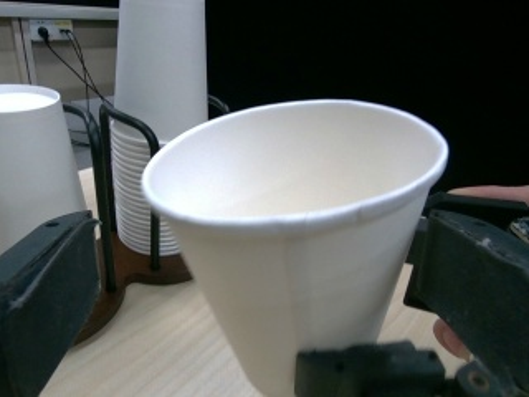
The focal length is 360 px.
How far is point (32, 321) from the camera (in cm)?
6.0
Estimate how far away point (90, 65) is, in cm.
159.4
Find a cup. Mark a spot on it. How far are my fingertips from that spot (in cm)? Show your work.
Where the fingertips would meet: at (262, 222), depth ≈ 11.4 cm
Cup: at (286, 189), depth ≈ 13.6 cm
Forward = object depth - fingertip depth = 13.6 - 11.4 = 2.2 cm
Right of the fingertips ≈ 1.1 cm
Down from the fingertips ≈ -1.1 cm
Straight-line distance = √(forward² + right² + down²) = √(2.2² + 1.1² + (-1.1)²) = 2.7 cm
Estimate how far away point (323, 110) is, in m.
0.126
